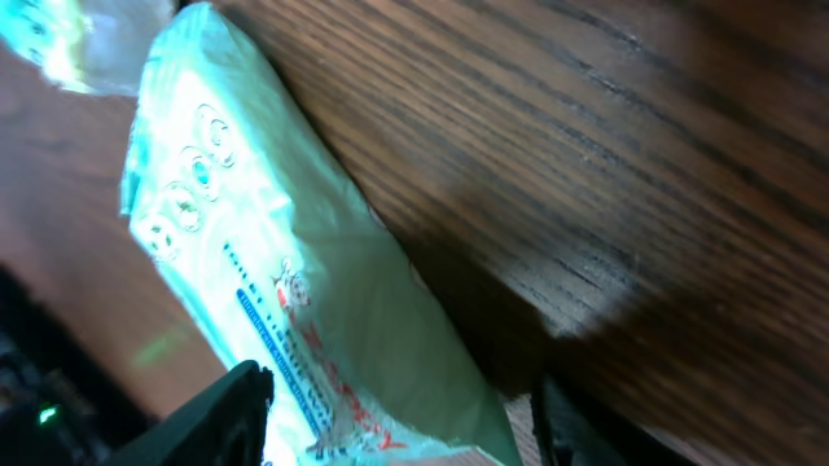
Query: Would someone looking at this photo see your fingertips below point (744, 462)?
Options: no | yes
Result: no
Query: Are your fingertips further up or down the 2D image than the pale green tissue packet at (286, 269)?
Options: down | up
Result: down
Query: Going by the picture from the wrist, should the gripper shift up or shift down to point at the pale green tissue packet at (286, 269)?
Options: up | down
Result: up
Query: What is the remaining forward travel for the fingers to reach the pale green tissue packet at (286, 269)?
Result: 0.8 centimetres
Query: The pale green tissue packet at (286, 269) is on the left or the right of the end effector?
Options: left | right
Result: left
